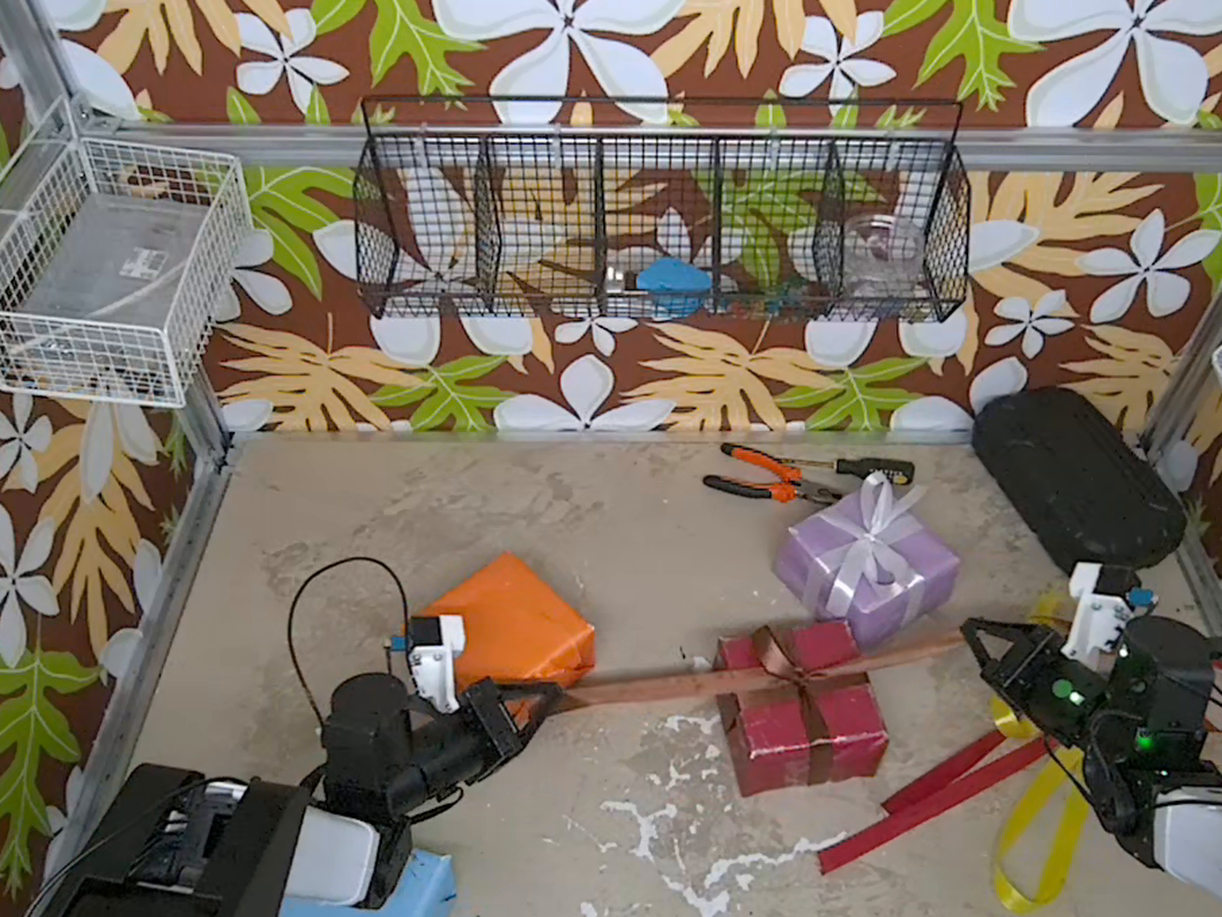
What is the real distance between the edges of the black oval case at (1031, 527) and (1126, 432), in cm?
17.5
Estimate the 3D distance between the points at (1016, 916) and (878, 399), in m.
0.619
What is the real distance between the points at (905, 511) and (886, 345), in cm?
23.3
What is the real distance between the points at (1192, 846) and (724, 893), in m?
0.396
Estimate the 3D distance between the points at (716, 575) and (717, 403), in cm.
25.6
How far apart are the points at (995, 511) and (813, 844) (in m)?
0.480
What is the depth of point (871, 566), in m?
1.005
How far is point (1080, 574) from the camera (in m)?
0.838
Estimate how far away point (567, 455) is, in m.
1.231
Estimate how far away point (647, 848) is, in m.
0.907
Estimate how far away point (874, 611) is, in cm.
98.3
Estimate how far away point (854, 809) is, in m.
0.935
